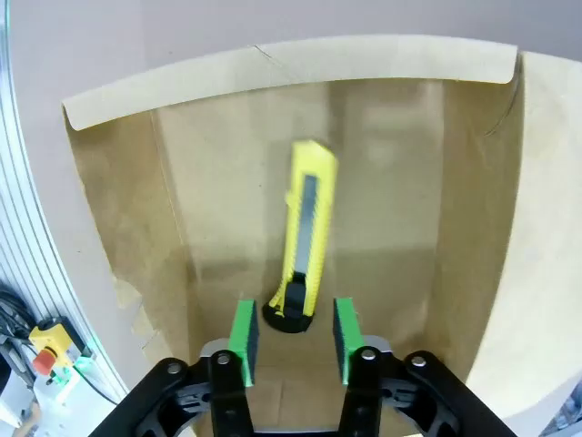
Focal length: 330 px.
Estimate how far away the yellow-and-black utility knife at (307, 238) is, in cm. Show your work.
Physical size ≈ 2.6 cm
Edge pixels: (286, 234), (327, 242)
Apparent size = √((327 - 286)² + (242 - 234)²) = 42 px
Distance = focal length · physical size / apparent size = 330 · 2.6 / 42 = 20.4 cm
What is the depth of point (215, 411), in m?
0.078
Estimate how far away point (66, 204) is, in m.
0.224
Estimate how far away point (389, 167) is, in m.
0.195
